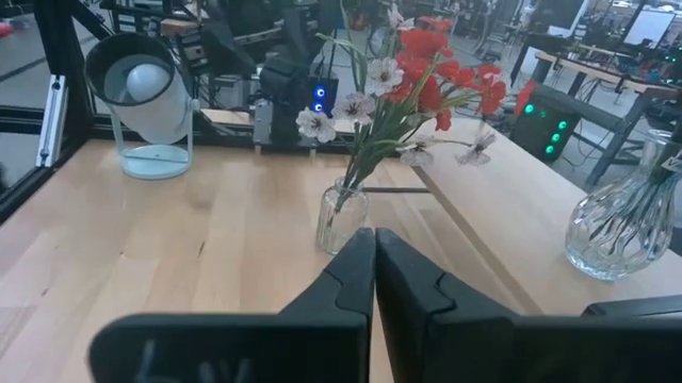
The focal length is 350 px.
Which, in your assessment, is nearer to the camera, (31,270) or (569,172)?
(31,270)

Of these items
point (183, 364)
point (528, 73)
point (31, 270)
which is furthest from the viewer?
point (528, 73)

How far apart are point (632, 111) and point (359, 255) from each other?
3.310m

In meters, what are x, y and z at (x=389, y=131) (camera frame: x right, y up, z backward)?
(0.048, 0.057, -0.334)

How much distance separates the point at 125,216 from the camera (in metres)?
0.448

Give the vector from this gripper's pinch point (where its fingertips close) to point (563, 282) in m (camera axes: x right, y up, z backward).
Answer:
(0.156, -0.050, -0.145)

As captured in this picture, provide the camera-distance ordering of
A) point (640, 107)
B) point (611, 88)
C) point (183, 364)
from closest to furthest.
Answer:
point (183, 364), point (640, 107), point (611, 88)

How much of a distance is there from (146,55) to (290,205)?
287 millimetres

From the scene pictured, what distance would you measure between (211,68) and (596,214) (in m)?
0.415

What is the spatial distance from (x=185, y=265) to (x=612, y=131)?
3.326 meters

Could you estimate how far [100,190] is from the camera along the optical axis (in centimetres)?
48.3

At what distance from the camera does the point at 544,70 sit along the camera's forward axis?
334.9 cm

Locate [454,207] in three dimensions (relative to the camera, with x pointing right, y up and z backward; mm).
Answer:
(109, -17, -324)

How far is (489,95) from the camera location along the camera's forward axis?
1.013ft

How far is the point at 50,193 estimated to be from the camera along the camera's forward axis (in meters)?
0.462

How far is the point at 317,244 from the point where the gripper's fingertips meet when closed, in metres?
0.367

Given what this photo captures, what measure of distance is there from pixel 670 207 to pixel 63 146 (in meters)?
0.739

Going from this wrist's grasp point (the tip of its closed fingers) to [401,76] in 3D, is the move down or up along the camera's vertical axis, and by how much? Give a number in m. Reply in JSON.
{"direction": "up", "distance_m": 0.114}

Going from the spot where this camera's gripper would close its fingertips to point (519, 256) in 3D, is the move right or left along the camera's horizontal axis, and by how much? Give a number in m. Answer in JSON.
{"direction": "right", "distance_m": 0.134}

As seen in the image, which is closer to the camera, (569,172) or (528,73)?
(569,172)

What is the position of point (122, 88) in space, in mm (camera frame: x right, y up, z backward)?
(-289, 135, -452)

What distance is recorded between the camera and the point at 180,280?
378 mm

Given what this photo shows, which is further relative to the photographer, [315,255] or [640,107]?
[640,107]

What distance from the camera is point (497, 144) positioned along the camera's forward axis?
48.7 cm

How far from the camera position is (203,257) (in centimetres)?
41.2

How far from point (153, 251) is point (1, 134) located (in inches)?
15.72

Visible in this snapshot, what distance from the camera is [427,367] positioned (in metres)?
0.063
